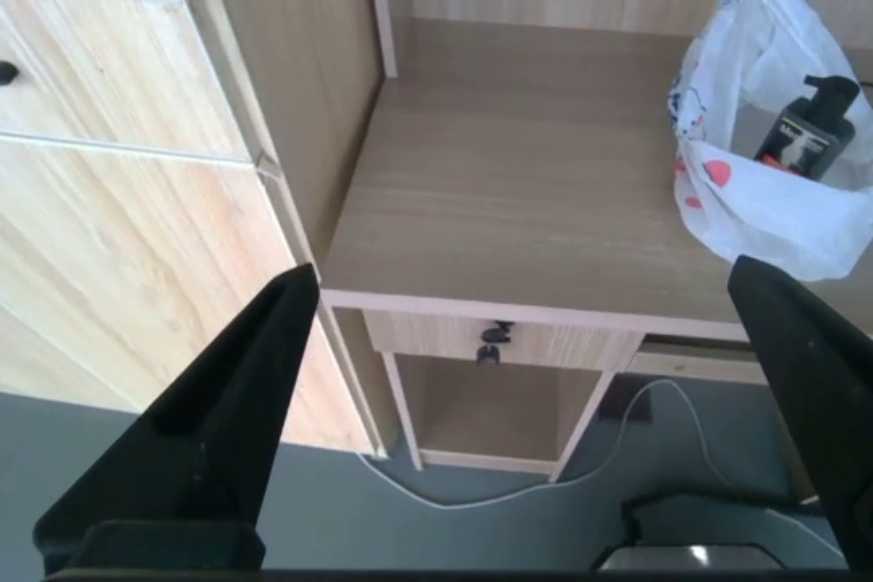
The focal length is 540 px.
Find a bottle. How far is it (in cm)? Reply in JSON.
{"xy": [812, 134], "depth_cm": 47.6}
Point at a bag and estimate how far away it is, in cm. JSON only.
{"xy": [768, 215], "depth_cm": 46.0}
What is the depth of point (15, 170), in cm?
46.2
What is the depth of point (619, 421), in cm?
112.8
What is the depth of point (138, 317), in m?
0.665
